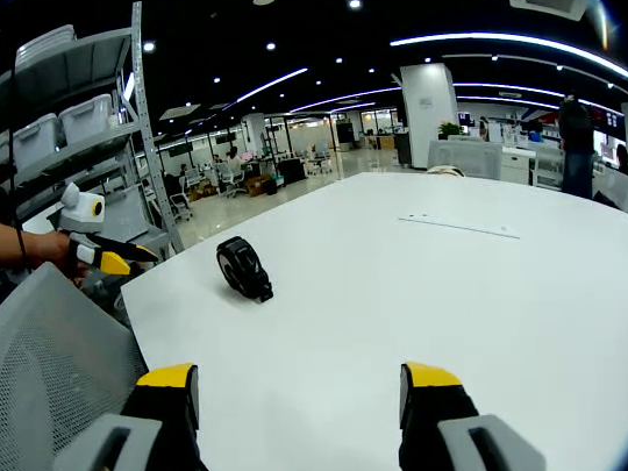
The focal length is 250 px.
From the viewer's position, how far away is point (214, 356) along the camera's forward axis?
0.835ft

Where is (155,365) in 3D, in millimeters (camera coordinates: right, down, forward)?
(-207, 168, 239)

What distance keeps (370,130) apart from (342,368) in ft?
21.138

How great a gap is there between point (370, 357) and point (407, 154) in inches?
228.68

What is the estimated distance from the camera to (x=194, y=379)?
123mm

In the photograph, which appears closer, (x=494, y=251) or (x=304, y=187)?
(x=494, y=251)

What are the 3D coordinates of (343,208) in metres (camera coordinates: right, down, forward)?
(0.087, -0.078, 0.713)

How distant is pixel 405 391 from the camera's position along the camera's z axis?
11.8cm

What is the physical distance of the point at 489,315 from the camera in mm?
234

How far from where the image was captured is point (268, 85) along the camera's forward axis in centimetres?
484.8

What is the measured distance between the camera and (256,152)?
5810mm

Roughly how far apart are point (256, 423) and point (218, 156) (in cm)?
644.4

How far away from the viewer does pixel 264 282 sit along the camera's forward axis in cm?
36.0

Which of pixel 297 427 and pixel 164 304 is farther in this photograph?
pixel 164 304

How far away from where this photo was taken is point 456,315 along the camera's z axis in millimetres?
252

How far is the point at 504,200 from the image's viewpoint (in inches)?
23.07

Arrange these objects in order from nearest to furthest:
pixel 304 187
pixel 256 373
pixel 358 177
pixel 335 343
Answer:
1. pixel 256 373
2. pixel 335 343
3. pixel 358 177
4. pixel 304 187

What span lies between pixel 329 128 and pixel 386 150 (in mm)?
1533

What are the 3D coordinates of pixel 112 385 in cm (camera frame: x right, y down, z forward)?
(-22.4, 16.4, 16.4)

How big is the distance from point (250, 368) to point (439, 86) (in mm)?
5853

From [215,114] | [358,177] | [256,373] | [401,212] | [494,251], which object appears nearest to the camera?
[256,373]

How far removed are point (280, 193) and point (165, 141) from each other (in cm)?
361.5
